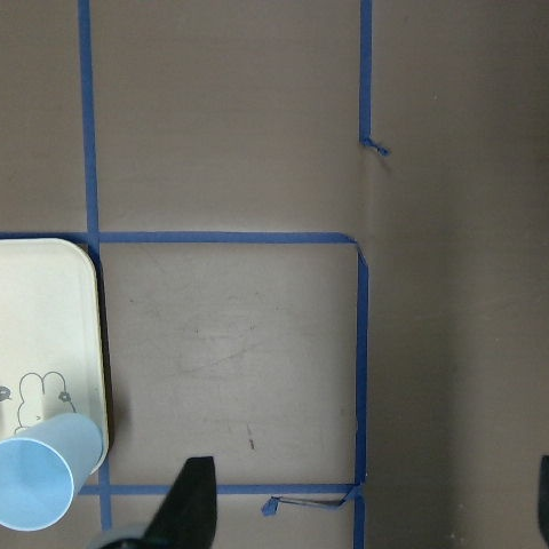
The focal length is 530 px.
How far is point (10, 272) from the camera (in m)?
0.469
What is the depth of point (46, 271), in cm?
47.0
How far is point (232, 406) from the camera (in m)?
0.493
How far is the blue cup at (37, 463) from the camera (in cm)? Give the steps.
Actual span ≈ 7.3 cm
Edge pixels: (23, 432), (62, 515)
Span in the image = sqrt((62 - 23)^2 + (515 - 432)^2) = 92 px
Depth = focal length * actual span / span in the image = 530 * 7.3 / 92 = 42.1 cm
